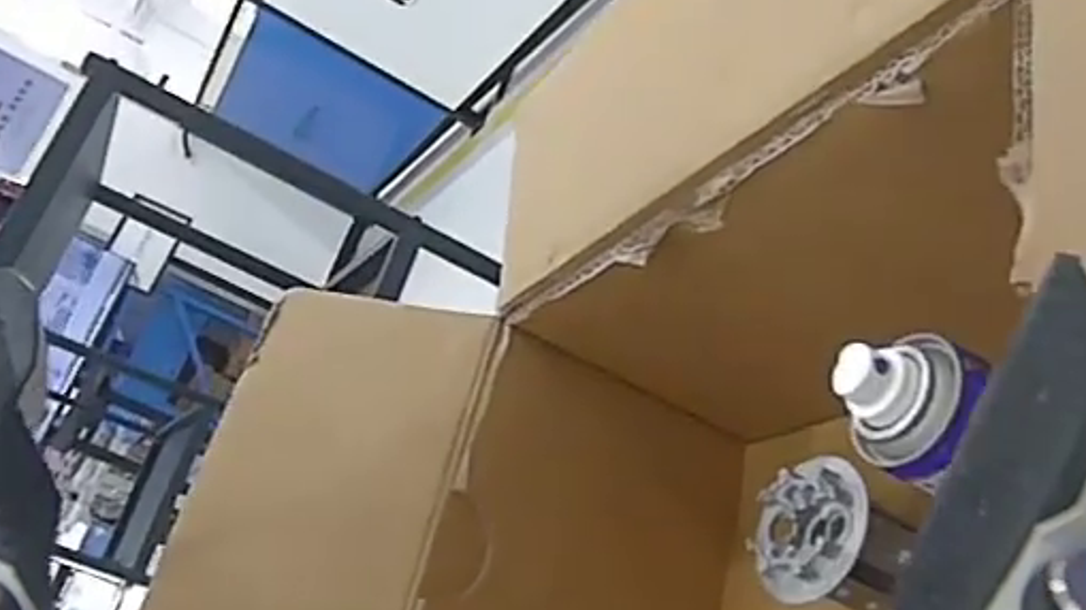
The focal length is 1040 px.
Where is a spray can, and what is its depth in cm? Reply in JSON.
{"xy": [912, 391], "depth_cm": 28.1}
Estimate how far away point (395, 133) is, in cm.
388.0
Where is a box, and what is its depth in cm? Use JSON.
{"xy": [457, 587], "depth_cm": 44.6}
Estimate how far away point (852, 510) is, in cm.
37.2
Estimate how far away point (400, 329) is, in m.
0.514
